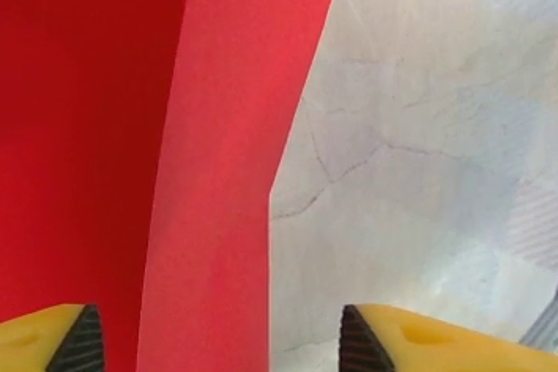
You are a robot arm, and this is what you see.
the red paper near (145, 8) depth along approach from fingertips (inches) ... 2.3
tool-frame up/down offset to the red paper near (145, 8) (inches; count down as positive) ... -1.3
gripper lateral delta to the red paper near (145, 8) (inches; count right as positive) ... -0.6
